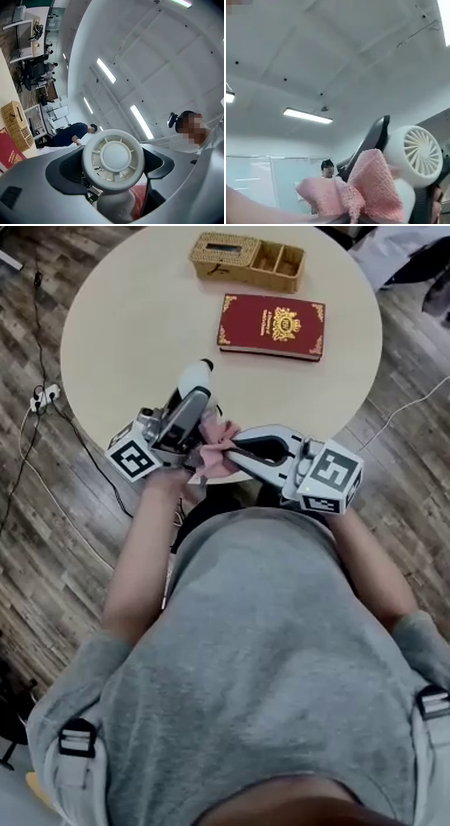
which is nearer, point (325, 61) or the fan at (421, 152) The fan at (421, 152).
Point (449, 97) is it farther from camera than point (285, 164)? No.
Depth to point (314, 80), please. Roughly is fine. Say it as you would aloud. Twelve feet.
Taking depth into account, what's the distance between point (449, 97) and the fan at (421, 152)? Roughly is fine. Say it as you would aloud. Twelve feet.
What depth would a depth sensor at the camera report for point (259, 153)? Roughly is fine. Say it as you would aloud. Eleven feet.
